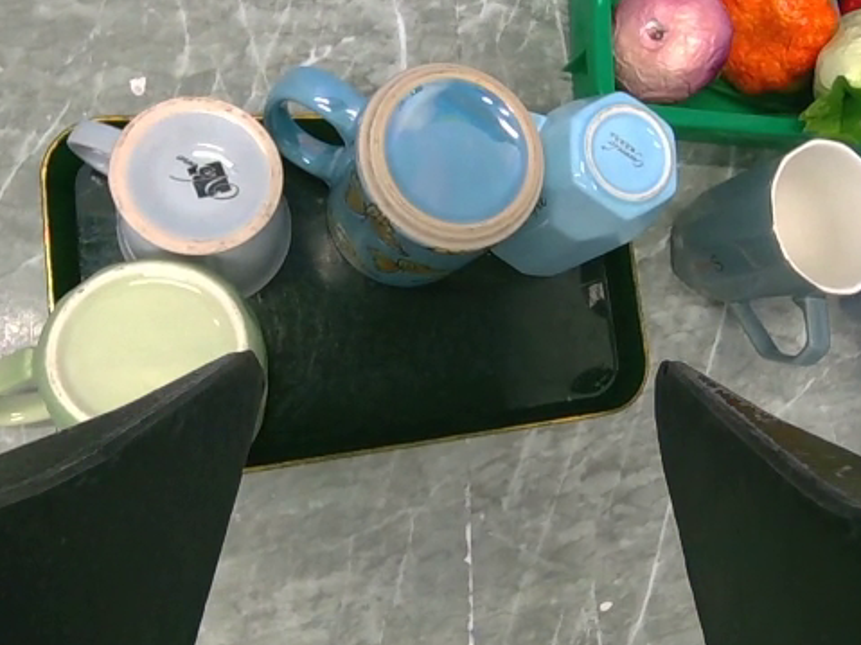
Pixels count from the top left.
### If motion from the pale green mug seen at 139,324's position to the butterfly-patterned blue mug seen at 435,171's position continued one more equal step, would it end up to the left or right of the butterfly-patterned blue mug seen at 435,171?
right

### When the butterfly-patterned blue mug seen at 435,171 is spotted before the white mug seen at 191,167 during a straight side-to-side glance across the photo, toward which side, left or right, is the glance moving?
left

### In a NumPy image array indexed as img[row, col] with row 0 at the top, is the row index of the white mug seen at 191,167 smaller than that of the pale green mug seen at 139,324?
yes

